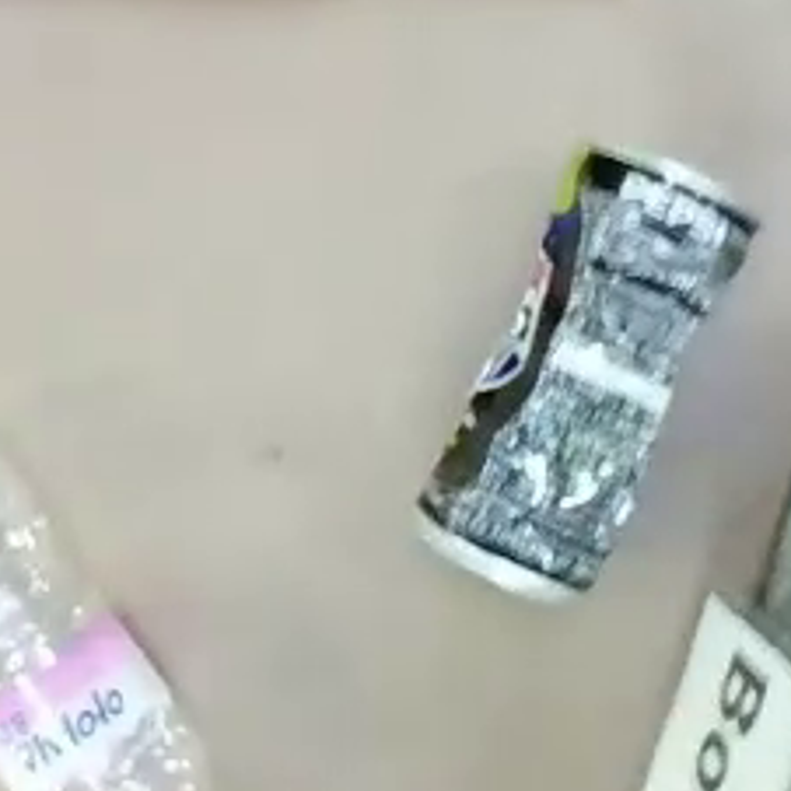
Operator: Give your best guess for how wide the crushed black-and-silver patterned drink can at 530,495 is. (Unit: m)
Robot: 0.043 m
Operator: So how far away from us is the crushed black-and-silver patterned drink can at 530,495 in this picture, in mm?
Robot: 304 mm
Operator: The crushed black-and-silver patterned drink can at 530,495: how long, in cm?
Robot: 10.9 cm
